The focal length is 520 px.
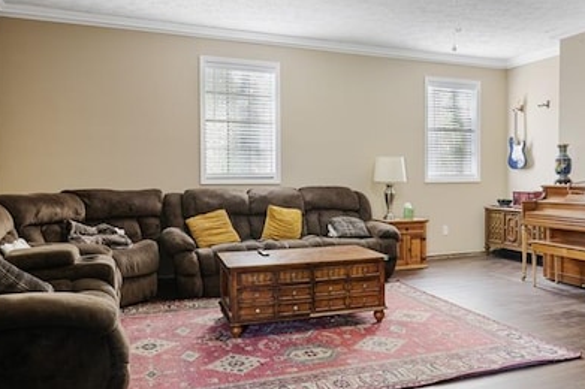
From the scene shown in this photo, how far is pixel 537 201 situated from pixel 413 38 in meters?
2.39

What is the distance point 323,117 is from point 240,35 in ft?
4.61

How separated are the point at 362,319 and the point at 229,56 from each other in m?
3.44

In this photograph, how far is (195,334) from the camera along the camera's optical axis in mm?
3874

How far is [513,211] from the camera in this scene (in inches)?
261

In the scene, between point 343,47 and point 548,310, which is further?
point 343,47

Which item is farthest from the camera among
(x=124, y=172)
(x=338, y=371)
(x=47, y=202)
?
(x=124, y=172)

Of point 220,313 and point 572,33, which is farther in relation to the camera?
point 572,33

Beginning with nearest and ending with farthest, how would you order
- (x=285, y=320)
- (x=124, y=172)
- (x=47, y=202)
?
(x=285, y=320) → (x=47, y=202) → (x=124, y=172)

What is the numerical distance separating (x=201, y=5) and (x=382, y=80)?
105 inches

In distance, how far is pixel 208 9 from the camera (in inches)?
202

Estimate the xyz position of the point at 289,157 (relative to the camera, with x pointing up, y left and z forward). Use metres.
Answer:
(0.45, 0.02, 6.29)

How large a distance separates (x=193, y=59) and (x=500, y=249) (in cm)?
473

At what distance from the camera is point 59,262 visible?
3451 millimetres

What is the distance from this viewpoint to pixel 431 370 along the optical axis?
306 centimetres

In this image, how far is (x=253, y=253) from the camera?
4335 mm

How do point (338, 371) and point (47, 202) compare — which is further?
point (47, 202)

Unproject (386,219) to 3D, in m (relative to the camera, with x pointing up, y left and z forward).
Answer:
(-0.30, -1.18, 6.42)

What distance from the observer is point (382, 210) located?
6741 millimetres

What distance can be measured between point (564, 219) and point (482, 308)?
1381 mm

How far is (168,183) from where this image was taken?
5.86 m

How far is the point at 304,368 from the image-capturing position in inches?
124

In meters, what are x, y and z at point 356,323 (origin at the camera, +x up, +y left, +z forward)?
(-0.98, -0.50, 4.01)
